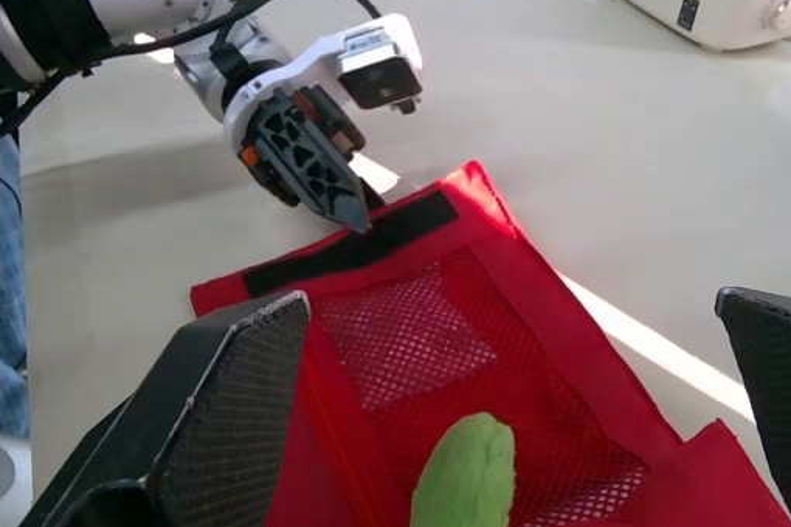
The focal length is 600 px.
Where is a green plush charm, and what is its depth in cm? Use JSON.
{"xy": [462, 498], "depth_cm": 18.7}
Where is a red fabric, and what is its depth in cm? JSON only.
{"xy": [599, 464], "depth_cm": 25.0}
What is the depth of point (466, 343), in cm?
30.1
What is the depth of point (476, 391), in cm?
28.1
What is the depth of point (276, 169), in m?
0.322
